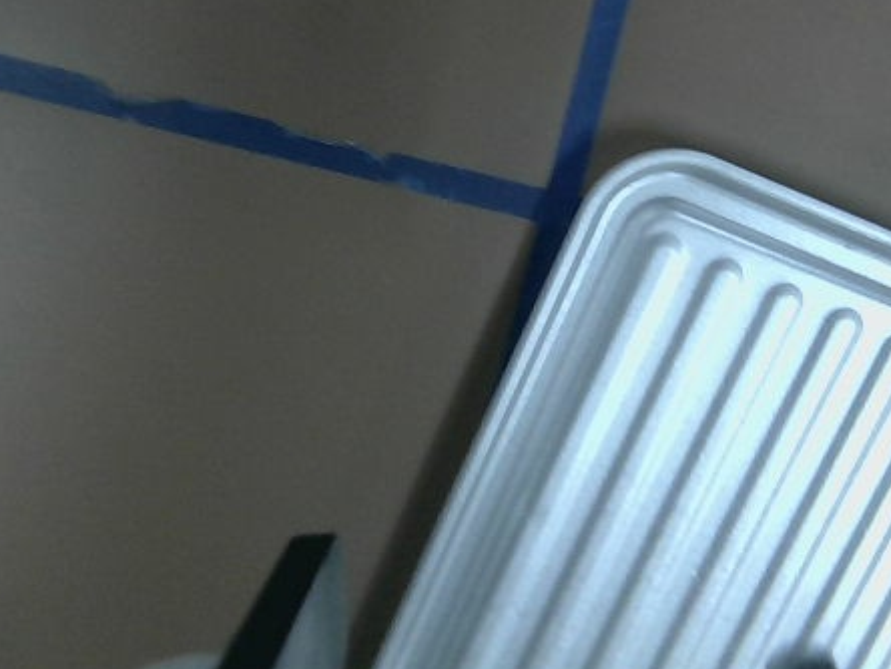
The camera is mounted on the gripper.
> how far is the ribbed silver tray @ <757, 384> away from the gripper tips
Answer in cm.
Estimated at 13.5 centimetres.
